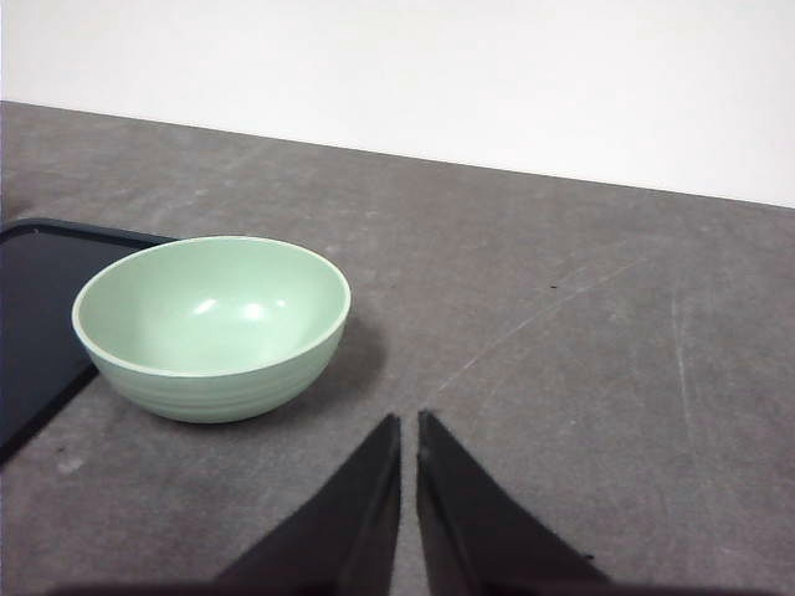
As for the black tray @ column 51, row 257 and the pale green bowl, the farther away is the black tray.
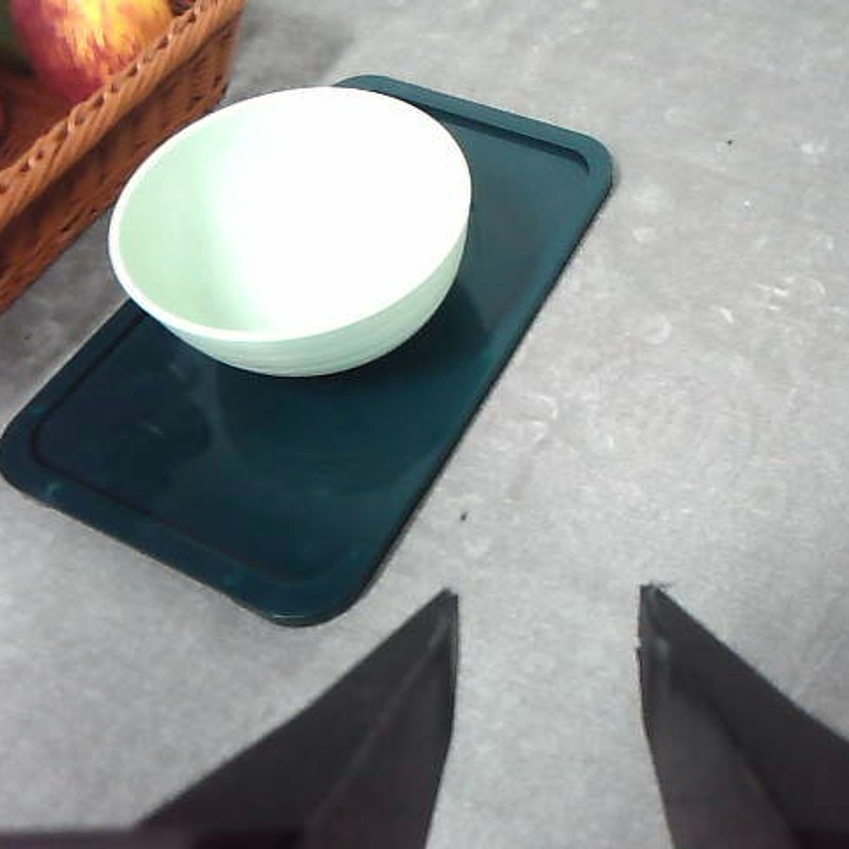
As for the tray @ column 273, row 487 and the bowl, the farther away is the bowl.
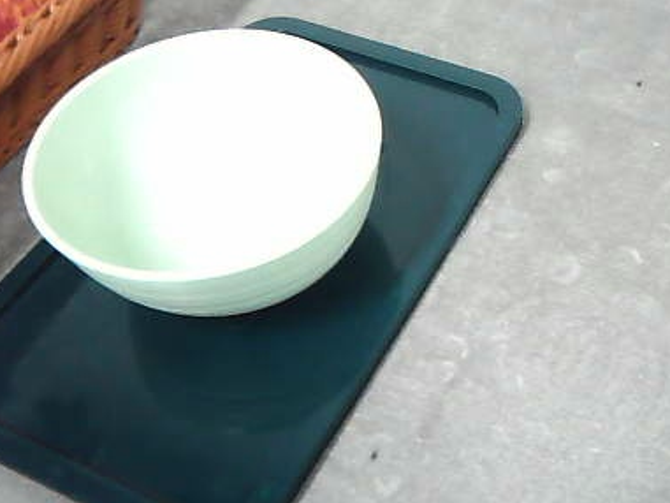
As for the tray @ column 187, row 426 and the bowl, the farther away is the bowl.
